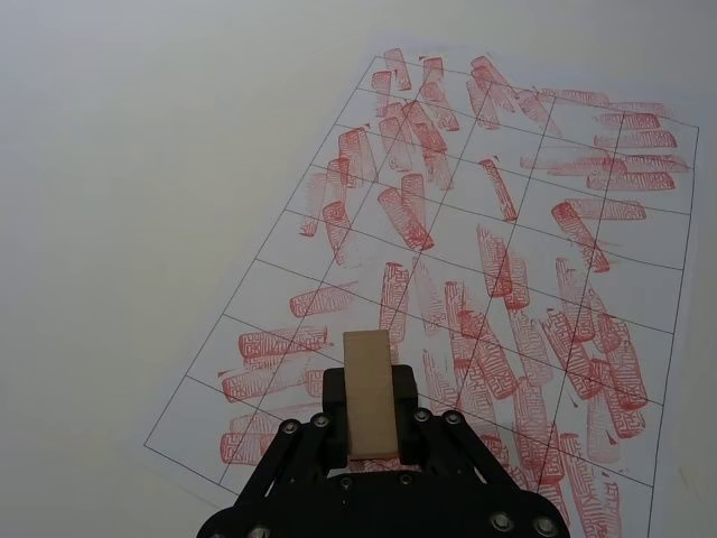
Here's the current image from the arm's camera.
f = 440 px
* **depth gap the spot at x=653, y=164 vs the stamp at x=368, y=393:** 7.1 cm
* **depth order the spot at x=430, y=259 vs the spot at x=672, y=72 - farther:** The spot at x=672, y=72
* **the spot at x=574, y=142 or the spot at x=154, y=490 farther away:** The spot at x=574, y=142
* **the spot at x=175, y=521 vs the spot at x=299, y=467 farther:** The spot at x=175, y=521
